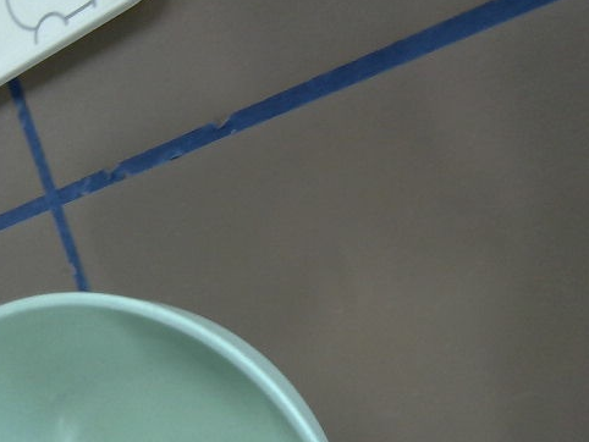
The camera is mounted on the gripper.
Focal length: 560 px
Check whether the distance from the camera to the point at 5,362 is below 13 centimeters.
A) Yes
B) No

B

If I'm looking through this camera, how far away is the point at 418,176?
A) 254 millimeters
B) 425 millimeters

A

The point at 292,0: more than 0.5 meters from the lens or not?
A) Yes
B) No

B

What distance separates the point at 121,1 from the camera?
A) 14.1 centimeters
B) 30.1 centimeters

B

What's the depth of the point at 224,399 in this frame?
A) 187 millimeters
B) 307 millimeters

A

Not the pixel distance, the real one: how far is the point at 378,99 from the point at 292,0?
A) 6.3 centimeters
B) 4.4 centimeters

A

